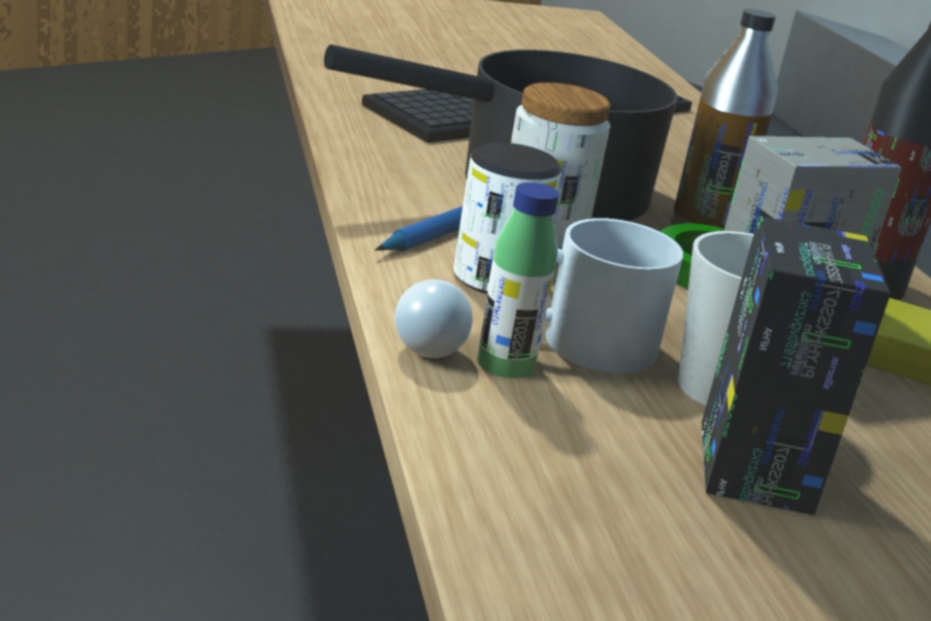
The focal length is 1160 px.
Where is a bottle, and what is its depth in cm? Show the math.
Location: (520, 284)
Endpoints: (502, 376), (538, 184)
Size in pixels = √((538 − 502)² + (376 − 184)²) = 195 px
Actual size ≈ 14.2 cm
Distance from the camera = focal length × actual size / size in pixels = 1160 × 14.2 / 195 = 84.5 cm
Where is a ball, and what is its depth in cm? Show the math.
Location: (433, 318)
Endpoints: (433, 279), (433, 357)
Size in pixels = 357 − 279 = 78 px
Actual size ≈ 5.5 cm
Distance from the camera = focal length × actual size / size in pixels = 1160 × 5.5 / 78 = 81.8 cm
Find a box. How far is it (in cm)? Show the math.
Location: (790, 364)
Endpoints: (755, 502), (831, 230)
Size in pixels = √((831 − 755)² + (502 − 230)²) = 282 px
Actual size ≈ 17.9 cm
Distance from the camera = focal length × actual size / size in pixels = 1160 × 17.9 / 282 = 73.6 cm
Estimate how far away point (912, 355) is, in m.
0.92
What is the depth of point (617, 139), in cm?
108.7
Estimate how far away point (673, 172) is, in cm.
130.1
